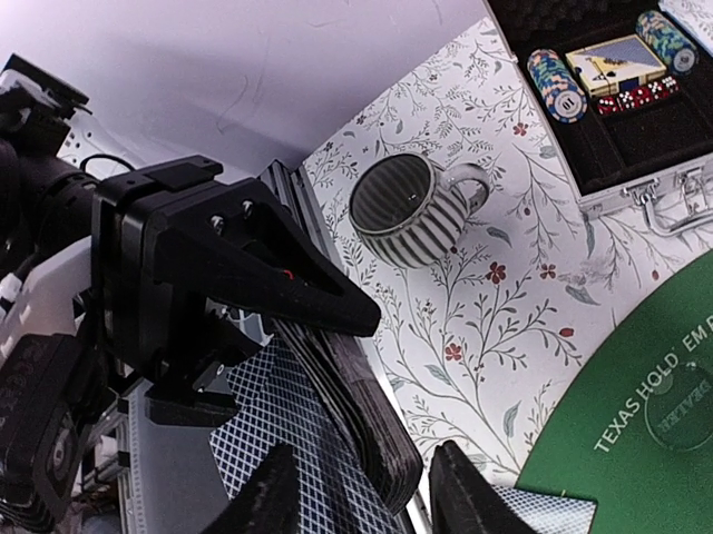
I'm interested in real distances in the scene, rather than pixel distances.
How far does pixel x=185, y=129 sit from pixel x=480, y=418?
Somewhere around 56.9 cm.
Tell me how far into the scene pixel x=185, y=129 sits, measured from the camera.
Somewhere near 53.8 cm.
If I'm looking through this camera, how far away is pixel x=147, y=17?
Close to 39.1 cm.
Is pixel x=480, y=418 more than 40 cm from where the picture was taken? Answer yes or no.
No.
